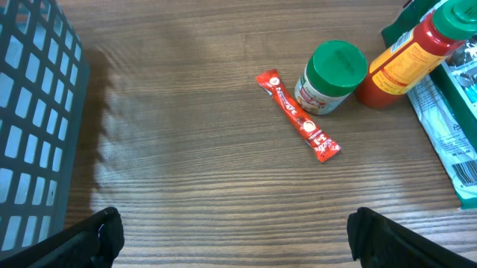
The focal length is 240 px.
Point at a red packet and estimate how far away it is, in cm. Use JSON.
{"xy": [325, 146], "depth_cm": 32.4}
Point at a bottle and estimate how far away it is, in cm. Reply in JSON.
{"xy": [425, 45], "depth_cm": 24.7}
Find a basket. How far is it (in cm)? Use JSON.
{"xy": [43, 69], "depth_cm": 24.1}
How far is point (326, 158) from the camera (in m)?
0.32
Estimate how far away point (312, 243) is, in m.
0.30
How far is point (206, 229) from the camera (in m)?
0.30
